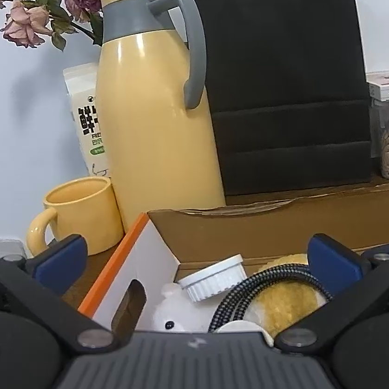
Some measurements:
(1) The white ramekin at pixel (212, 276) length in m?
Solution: 0.036 m.
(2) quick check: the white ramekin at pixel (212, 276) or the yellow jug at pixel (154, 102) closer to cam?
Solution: The white ramekin.
